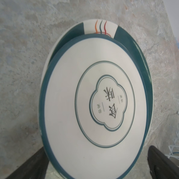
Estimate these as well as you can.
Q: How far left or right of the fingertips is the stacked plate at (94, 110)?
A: left: 0.4 centimeters
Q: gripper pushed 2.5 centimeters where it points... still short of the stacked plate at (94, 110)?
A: yes
